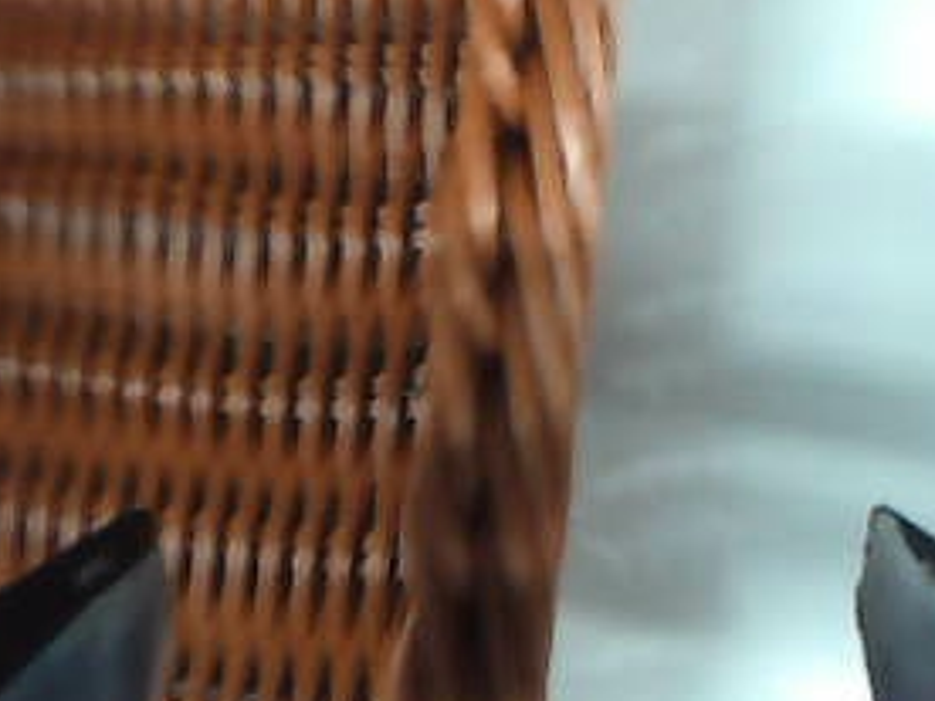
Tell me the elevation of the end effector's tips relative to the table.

Approximately 0.084 m.

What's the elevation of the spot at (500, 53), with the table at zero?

Approximately 0.066 m.

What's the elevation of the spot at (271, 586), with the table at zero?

Approximately 0.016 m.

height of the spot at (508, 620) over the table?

Approximately 0.064 m.

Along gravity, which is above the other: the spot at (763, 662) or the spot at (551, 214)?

The spot at (551, 214).

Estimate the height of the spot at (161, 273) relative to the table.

Approximately 0.019 m.

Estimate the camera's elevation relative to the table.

Approximately 0.202 m.

